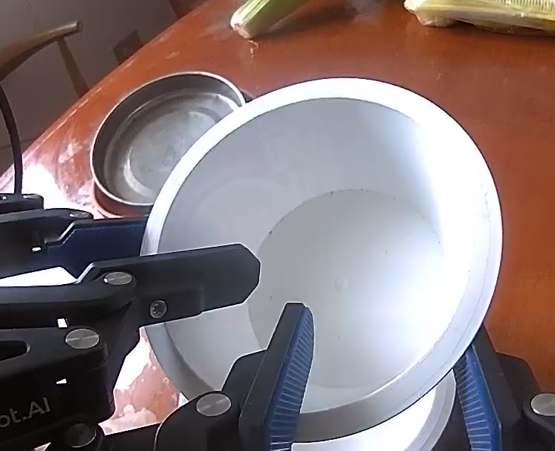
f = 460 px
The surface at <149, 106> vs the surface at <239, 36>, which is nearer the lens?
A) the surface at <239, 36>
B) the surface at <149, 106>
B
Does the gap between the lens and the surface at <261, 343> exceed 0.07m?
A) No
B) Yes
B
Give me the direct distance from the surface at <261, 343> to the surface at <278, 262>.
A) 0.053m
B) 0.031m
B
